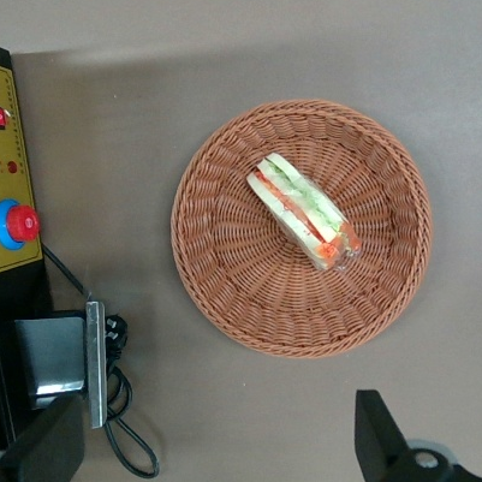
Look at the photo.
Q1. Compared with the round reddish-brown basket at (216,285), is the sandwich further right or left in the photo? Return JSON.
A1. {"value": "right"}

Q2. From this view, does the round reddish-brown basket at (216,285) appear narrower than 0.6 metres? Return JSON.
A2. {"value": true}

